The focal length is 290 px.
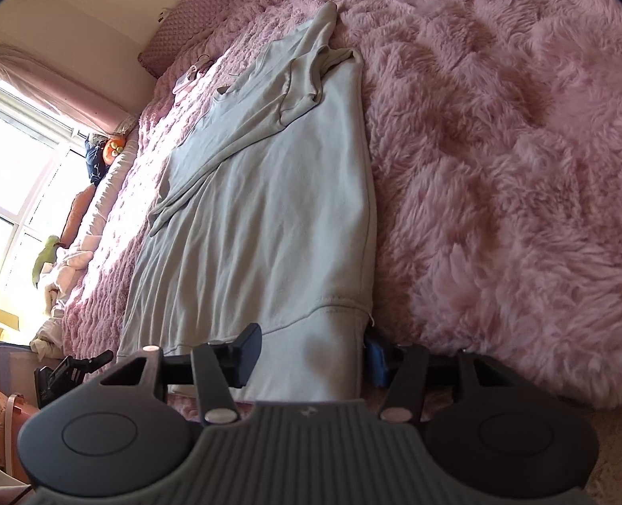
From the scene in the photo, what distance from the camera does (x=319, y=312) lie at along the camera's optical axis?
15.4cm

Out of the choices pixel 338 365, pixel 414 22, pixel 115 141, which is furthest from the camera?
pixel 115 141

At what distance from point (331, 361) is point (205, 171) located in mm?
354

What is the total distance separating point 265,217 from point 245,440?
22.7 cm

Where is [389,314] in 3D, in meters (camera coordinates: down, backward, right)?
(0.030, -0.140, 0.038)

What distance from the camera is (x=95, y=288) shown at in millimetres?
785

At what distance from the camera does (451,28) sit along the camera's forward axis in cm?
17.3

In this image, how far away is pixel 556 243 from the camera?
91 mm

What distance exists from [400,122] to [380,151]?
0.025 metres

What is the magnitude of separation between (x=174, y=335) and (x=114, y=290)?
0.400 m

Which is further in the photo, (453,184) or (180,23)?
(180,23)

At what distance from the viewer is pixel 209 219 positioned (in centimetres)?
33.8

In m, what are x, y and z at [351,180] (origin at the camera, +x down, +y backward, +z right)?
(-0.047, -0.190, 0.026)

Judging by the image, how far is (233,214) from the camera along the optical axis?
0.296 metres

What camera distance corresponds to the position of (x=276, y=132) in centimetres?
32.3

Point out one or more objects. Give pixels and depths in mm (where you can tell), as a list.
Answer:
- fluffy pink blanket (493, 171): 126 mm
- bright window (23, 179)

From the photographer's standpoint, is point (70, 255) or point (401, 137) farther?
point (70, 255)

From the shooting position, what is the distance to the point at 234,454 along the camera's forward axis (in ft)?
0.149
